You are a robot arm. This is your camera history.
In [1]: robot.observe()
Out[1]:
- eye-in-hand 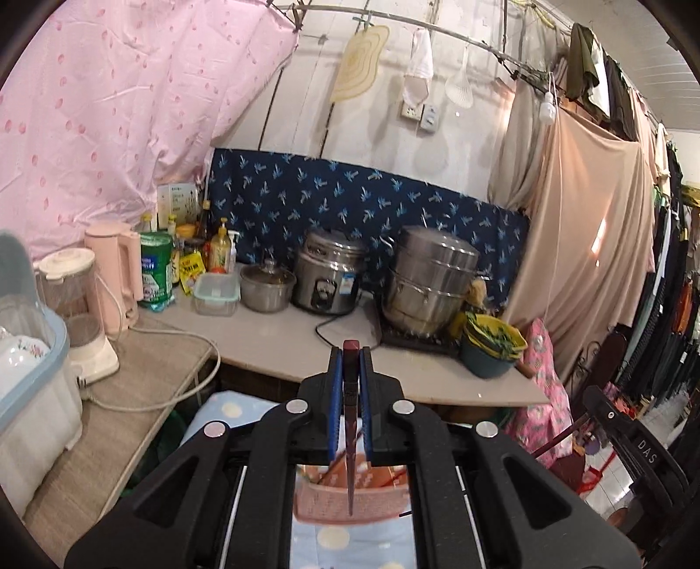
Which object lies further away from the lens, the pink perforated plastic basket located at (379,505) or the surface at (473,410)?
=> surface at (473,410)
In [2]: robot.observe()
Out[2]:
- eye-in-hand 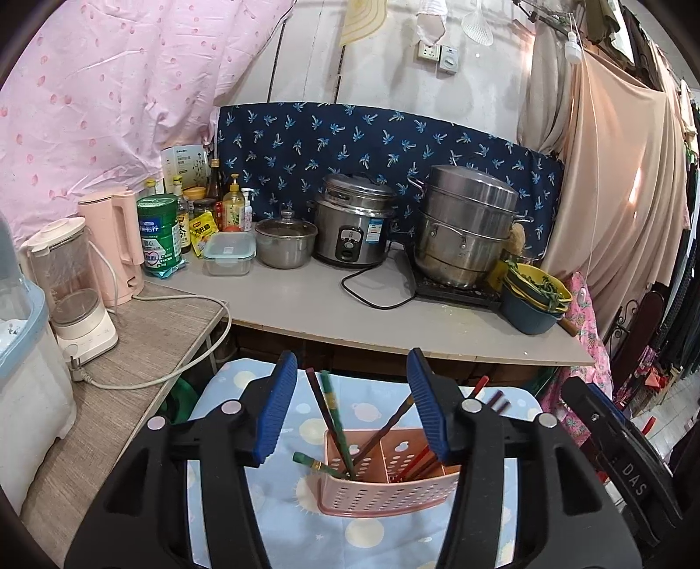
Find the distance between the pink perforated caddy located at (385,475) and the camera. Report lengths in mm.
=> 236
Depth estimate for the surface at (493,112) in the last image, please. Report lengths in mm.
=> 871
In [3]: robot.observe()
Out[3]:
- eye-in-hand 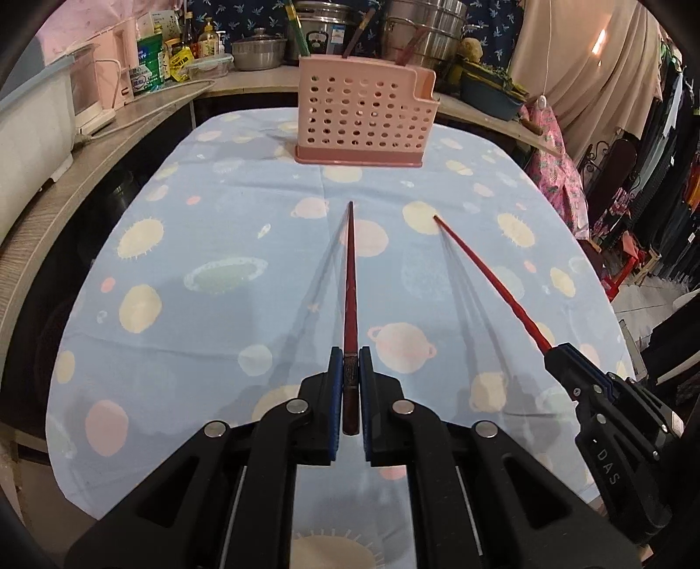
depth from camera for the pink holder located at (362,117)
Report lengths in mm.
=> 288
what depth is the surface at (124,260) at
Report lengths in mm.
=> 204
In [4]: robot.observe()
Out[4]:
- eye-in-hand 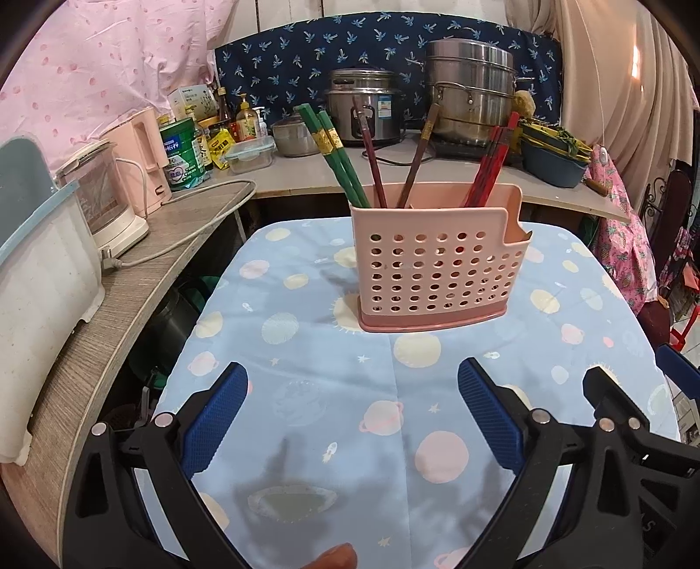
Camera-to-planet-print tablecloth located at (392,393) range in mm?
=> 239
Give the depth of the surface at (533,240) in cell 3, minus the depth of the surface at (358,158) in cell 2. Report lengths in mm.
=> -618
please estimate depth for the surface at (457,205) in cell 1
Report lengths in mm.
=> 1046
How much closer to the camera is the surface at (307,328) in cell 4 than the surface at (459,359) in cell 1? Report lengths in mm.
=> 539
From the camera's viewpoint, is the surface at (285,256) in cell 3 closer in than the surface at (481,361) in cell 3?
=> No.
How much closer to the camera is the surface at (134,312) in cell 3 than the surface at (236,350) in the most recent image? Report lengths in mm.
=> 112
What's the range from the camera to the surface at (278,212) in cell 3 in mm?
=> 265
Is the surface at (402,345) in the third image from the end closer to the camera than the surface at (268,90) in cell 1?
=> Yes.
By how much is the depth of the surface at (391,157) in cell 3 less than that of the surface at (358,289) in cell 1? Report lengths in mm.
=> 606
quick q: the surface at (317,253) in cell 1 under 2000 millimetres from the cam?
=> Yes.
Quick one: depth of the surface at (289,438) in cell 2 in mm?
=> 358
